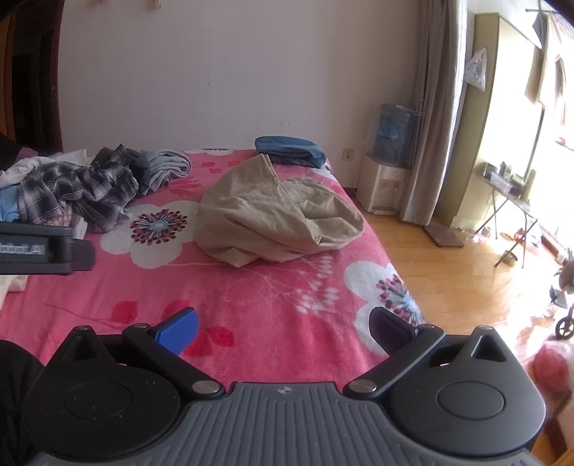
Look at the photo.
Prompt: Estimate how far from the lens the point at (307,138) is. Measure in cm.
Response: 165.3 centimeters.

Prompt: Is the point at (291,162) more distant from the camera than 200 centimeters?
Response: No.

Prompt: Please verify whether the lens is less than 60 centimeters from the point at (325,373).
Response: Yes.

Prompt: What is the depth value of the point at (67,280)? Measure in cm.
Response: 34.4 centimeters.

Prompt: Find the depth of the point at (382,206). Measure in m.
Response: 1.702 meters.

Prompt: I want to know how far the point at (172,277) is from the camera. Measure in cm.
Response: 40.0 centimeters.

